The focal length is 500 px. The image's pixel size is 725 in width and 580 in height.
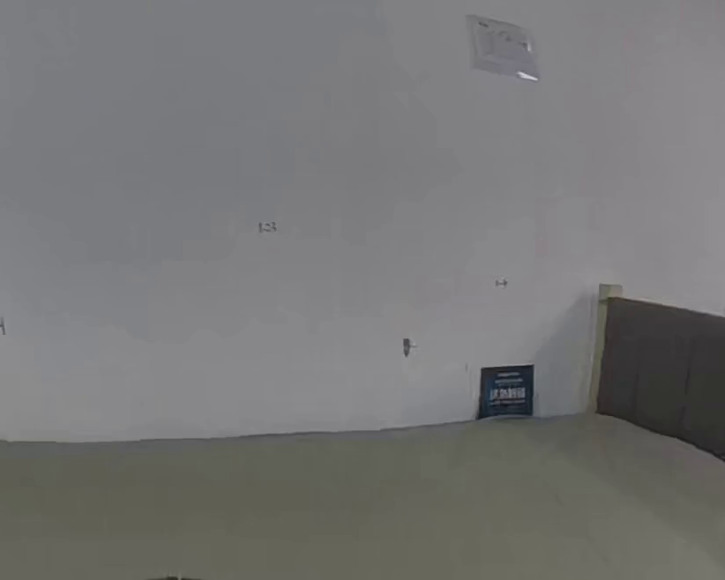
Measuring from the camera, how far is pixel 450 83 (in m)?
1.241

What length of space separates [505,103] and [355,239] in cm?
57.9

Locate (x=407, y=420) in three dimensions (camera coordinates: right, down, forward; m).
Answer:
(0.121, 0.318, 1.243)

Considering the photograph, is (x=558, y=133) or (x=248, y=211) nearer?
(x=248, y=211)

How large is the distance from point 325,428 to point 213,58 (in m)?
0.906

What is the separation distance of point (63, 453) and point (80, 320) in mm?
304

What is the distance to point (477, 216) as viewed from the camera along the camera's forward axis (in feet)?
4.188

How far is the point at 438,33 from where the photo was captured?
1.228 metres

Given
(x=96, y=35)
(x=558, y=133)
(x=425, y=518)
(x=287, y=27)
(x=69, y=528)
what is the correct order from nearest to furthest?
(x=69, y=528) → (x=425, y=518) → (x=96, y=35) → (x=287, y=27) → (x=558, y=133)

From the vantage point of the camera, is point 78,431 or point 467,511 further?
point 78,431

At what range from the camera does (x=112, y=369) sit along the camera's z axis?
1.000 meters

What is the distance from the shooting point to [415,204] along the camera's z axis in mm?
1220

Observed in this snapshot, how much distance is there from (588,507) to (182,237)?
3.127 ft

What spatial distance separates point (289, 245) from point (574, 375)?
0.900m

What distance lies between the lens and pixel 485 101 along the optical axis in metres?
1.275

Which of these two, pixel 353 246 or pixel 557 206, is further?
pixel 557 206

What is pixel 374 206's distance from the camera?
3.889 ft

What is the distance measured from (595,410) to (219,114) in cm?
122.7

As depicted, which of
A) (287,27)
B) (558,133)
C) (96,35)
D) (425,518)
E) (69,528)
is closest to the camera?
(69,528)

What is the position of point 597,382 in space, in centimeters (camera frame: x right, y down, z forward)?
(67.5, 22.5, 133.7)

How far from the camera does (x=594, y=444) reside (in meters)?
1.049

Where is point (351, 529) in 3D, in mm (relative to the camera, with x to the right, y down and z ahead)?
(0, 337, 668)

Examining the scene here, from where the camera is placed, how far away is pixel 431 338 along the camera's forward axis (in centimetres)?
125.1
